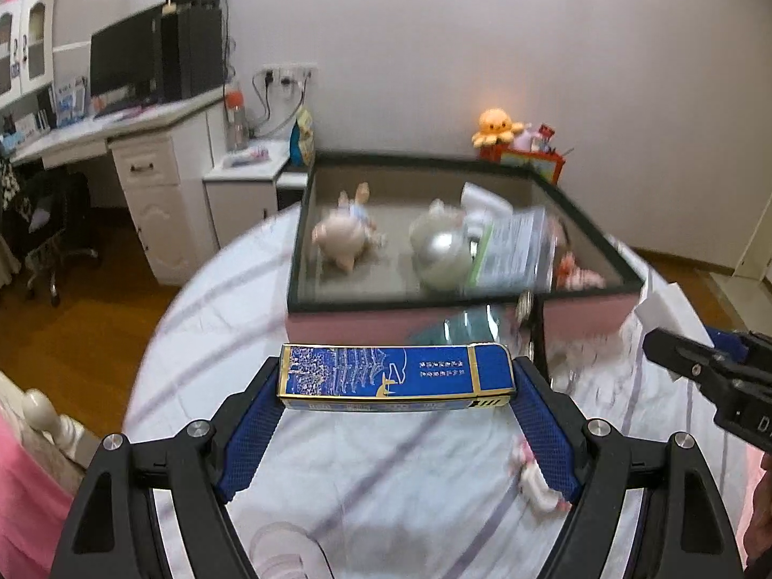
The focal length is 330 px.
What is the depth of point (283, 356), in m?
0.10
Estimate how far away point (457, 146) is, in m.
1.38
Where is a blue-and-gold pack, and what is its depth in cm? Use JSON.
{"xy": [321, 378], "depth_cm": 10.0}
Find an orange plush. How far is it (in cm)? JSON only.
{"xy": [496, 126], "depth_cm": 115.1}
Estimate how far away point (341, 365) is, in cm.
10.3
